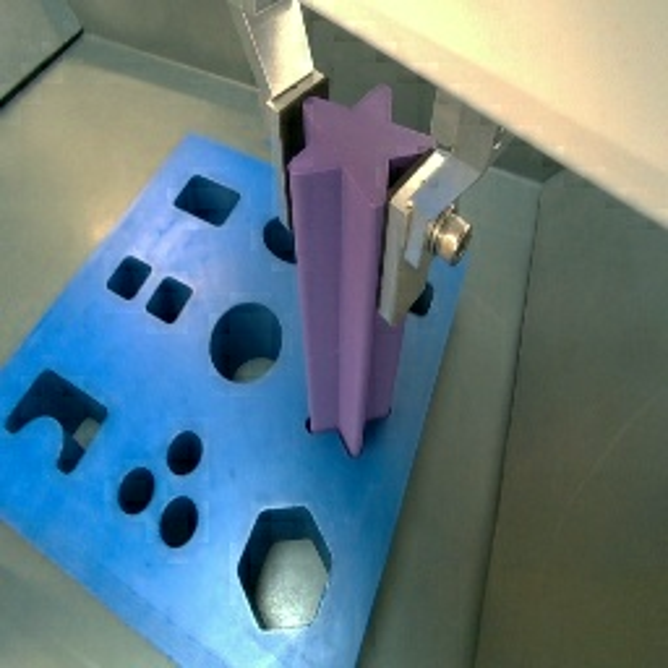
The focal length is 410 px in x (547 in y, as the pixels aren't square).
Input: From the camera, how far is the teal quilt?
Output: Can't see any teal quilt
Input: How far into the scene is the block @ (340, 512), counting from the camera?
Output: 20.3 centimetres
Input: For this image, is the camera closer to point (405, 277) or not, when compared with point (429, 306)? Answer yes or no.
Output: Yes
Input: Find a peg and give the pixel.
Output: (340, 288)
